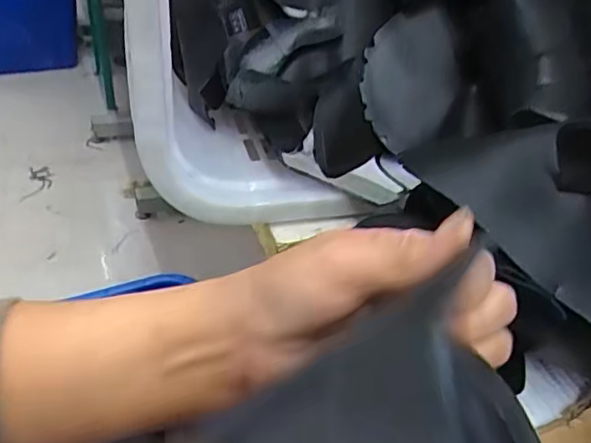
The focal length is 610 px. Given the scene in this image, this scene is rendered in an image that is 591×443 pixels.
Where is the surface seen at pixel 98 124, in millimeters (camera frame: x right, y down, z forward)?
(-645, -318, 2001)

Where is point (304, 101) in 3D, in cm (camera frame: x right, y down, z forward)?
(1.0, -12.4, 63.0)

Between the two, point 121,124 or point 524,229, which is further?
point 121,124

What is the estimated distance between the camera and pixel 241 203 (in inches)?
23.32

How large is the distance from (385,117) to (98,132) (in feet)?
5.117

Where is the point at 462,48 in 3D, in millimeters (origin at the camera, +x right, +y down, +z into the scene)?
(176, -183, 640)

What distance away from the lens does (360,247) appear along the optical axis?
25.9cm

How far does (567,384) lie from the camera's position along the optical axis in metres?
0.471

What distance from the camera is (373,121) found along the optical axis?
640mm

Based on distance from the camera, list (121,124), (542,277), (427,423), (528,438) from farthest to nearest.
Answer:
(121,124) → (542,277) → (528,438) → (427,423)

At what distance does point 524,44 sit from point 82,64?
7.587ft

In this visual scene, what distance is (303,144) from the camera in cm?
60.6

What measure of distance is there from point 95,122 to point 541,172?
1.790 meters

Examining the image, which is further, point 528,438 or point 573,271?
point 573,271

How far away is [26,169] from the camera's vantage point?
1832 mm

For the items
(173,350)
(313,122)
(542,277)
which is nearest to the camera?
(173,350)

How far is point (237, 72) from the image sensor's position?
61.8 centimetres

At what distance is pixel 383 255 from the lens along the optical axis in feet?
0.832

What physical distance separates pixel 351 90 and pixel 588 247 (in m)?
0.312

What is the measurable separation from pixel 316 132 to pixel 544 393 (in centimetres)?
31.7

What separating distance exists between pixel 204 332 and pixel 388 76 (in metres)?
0.443

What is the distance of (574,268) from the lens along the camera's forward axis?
1.271 feet

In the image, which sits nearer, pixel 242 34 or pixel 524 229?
pixel 524 229
